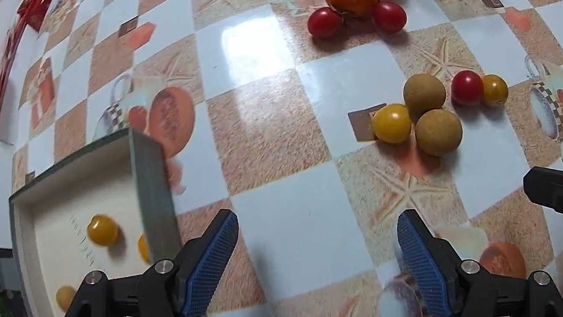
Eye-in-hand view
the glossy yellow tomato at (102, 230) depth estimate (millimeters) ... 122
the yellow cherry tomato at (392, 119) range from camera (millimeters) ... 136
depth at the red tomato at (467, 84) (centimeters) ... 13.9
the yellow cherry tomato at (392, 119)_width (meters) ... 0.021
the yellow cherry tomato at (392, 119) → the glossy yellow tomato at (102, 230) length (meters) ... 0.189
